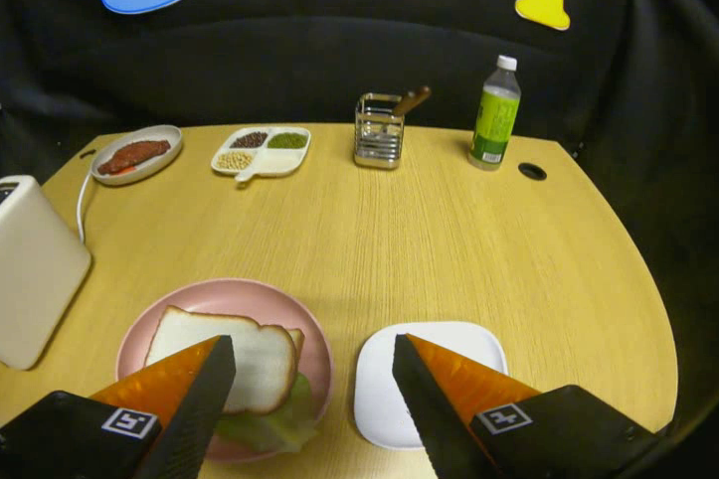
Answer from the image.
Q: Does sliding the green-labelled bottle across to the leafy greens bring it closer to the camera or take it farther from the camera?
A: closer
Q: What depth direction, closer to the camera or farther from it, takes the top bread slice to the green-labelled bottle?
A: farther
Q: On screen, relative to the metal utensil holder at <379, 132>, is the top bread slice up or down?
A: down
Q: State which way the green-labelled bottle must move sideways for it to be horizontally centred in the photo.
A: left
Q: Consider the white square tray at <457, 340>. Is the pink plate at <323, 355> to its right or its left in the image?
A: left
